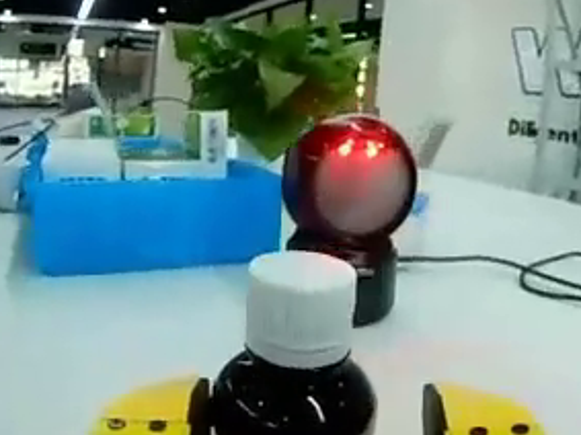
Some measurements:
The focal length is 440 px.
Should a planner that only sees the left half of the picture be able to grasp the blue bin @ <93, 224>?
A: yes
B: no
Answer: A
Which half of the picture (left or right) would you mask so that the part of the blue bin @ <93, 224> disappears?
A: left
B: right
Answer: A
